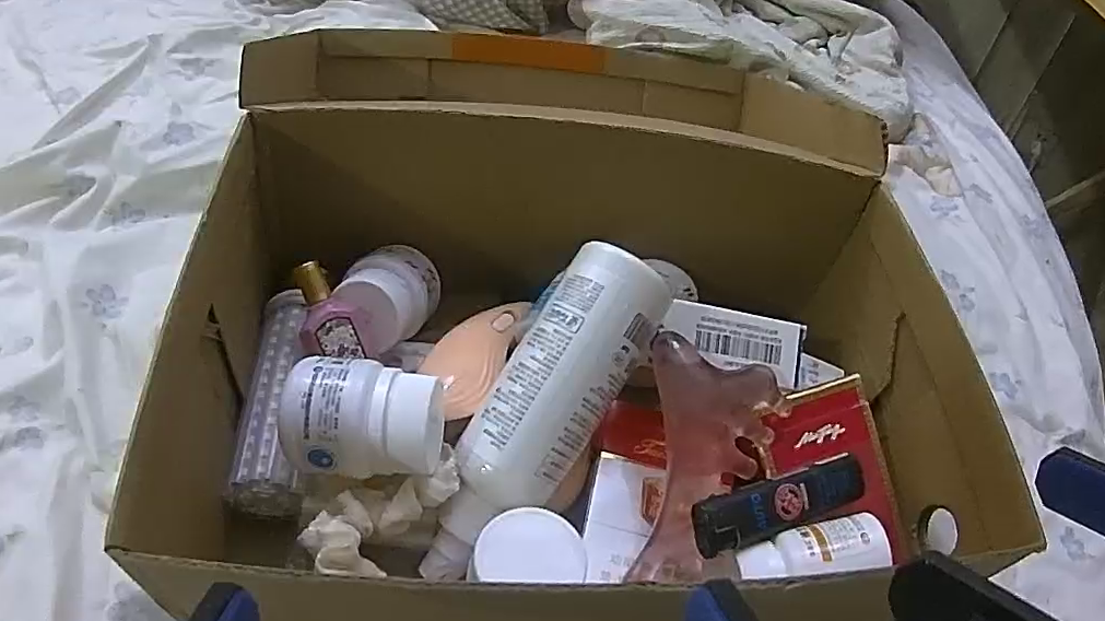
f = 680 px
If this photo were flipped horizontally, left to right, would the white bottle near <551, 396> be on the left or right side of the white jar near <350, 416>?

left

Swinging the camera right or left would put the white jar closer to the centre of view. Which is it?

left

